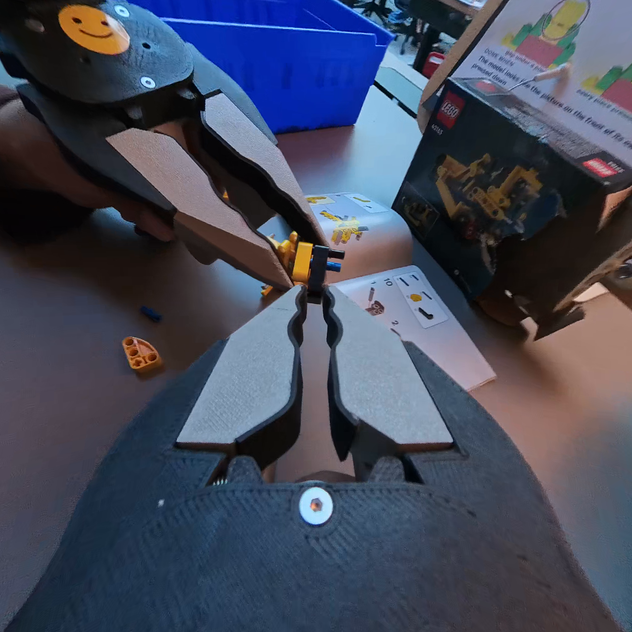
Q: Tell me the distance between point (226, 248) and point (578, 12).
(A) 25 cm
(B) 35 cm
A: (B) 35 cm
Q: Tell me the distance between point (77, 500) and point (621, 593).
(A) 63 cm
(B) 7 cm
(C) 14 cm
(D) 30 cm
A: (D) 30 cm
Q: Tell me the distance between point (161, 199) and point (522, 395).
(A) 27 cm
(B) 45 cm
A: (A) 27 cm
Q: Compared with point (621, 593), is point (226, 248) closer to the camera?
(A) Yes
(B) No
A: (A) Yes
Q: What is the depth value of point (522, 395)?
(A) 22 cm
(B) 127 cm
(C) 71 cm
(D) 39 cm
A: (A) 22 cm
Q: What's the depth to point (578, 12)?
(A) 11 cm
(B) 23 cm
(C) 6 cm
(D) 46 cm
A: (B) 23 cm
